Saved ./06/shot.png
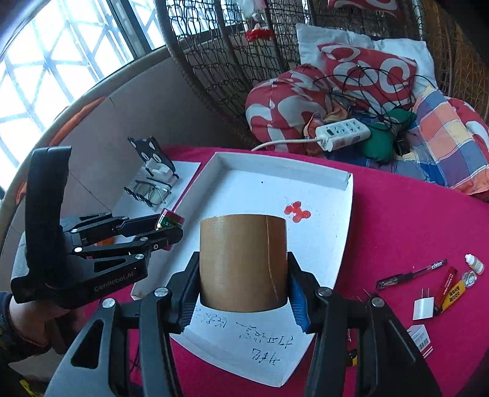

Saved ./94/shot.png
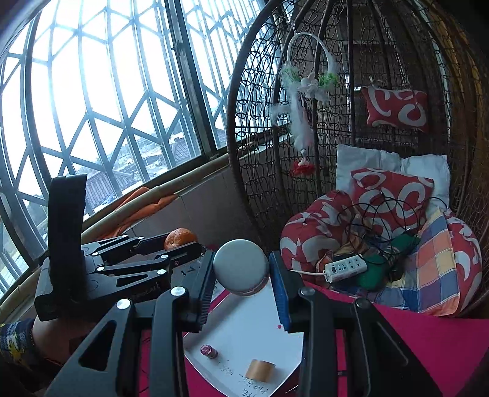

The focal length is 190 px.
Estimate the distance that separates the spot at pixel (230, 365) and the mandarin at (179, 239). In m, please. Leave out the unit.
0.36
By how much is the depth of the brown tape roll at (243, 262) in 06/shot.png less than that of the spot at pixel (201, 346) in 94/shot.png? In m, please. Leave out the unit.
0.29
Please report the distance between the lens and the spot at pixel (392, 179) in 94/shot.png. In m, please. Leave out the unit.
0.58
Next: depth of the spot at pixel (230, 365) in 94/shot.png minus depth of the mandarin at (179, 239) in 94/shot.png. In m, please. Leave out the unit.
0.12
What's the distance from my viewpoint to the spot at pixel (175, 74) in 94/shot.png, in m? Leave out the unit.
0.64
